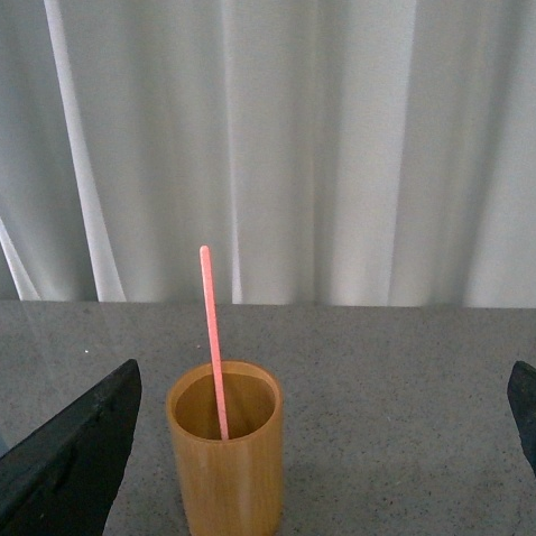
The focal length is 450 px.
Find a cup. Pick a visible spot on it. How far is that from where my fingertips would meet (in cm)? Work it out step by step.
Where the fingertips would meet: at (314, 373), depth ≈ 10.0 cm
Cup: at (230, 479), depth ≈ 29.4 cm
Forward = object depth − fingertip depth = 29.4 − 10.0 = 19.4 cm
Right of the fingertips ≈ -4.1 cm
Down from the fingertips ≈ 11.4 cm
Distance = √(forward² + right² + down²) = √(19.4² + (-4.1)² + 11.4²) = 22.9 cm
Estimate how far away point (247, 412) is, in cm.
35.7
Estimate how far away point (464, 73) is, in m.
0.49
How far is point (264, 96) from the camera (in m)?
0.50
